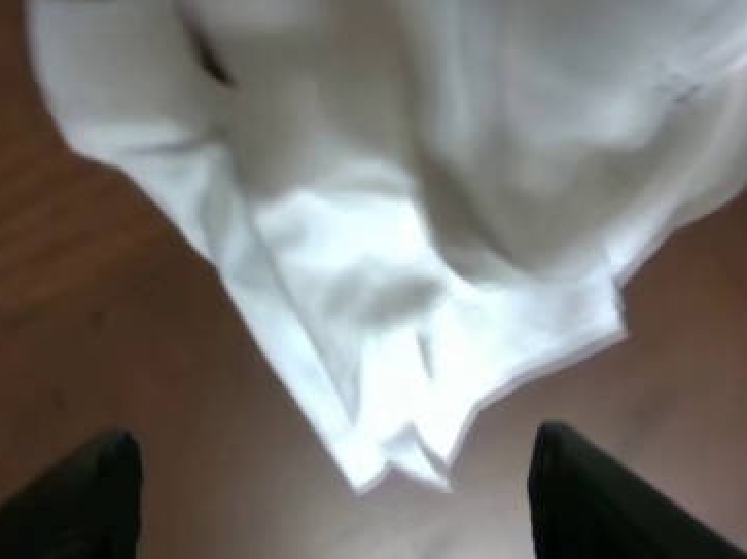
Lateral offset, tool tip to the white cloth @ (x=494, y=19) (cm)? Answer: Right by 7 centimetres
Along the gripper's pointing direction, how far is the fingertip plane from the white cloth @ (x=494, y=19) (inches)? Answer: 9 inches
